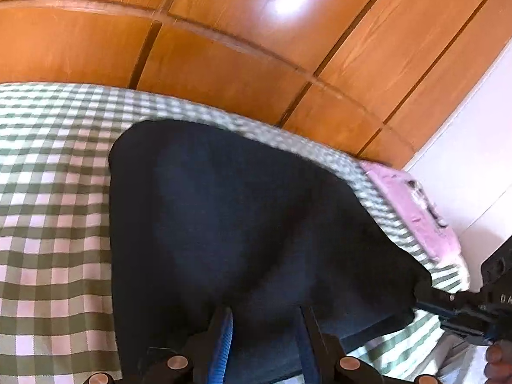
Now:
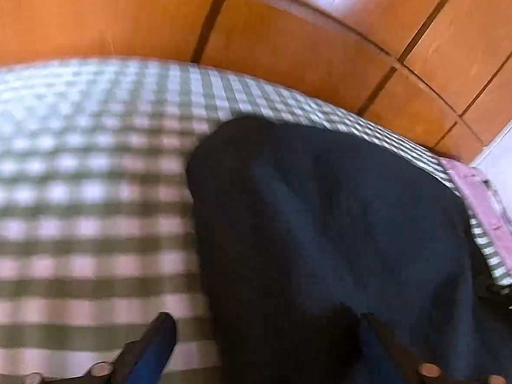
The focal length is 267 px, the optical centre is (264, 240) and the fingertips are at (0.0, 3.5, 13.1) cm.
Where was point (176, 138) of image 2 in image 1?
[107, 142]
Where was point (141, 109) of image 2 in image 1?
[85, 120]
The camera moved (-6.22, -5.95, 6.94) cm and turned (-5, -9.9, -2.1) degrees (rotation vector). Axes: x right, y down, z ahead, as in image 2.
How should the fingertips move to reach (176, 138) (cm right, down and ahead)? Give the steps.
Match in image 1: (107, 142)
Lens distortion: too large to triangulate
Estimated depth ≈ 21.4 cm
Right of the camera ≈ -7.8 cm
Down from the camera ≈ -9.0 cm
From the fingertips = (right, down, depth) - fingertips = (-7.8, -9.0, 21.4) - (0.0, 3.5, 13.1) = (-7.8, -12.5, 8.3) cm
Between the fingers? no
